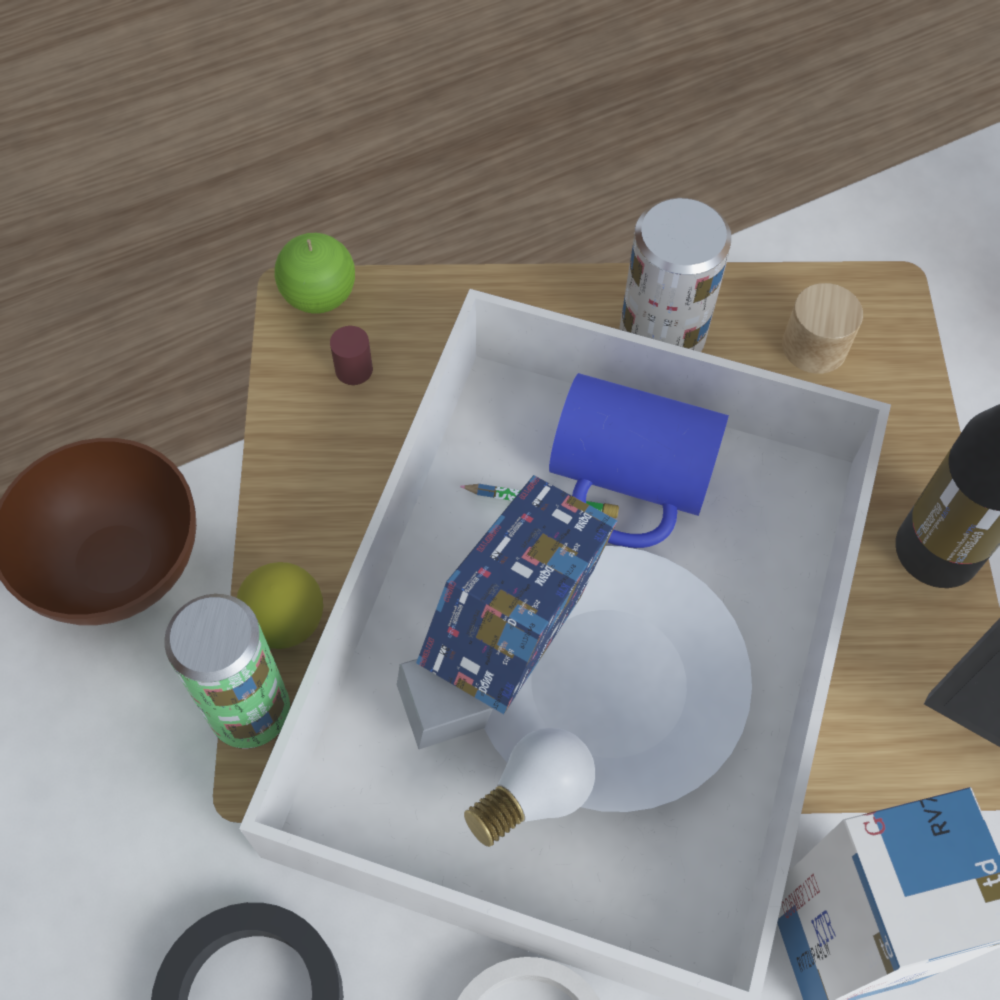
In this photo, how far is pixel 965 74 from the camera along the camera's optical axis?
6.585 ft

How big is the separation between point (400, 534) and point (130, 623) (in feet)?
0.628

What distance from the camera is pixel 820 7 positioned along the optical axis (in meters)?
2.075

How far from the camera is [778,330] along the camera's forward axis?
96.8cm

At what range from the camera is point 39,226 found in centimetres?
184.4

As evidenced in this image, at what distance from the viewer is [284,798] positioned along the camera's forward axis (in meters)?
0.767

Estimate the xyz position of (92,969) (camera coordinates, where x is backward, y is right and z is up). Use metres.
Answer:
(-0.748, -0.242, -0.279)

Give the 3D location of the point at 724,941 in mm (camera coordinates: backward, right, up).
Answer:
(-755, 135, -265)

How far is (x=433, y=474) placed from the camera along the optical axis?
2.961ft

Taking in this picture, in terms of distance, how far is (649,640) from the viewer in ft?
2.758

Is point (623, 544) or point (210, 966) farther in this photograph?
point (623, 544)

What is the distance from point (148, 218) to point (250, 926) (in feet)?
4.430

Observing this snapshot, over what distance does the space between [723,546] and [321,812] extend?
32.6cm

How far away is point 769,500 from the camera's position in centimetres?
89.6

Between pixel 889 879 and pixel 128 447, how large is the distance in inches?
21.72

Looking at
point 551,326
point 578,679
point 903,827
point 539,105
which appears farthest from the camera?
point 539,105

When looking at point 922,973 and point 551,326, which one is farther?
point 551,326
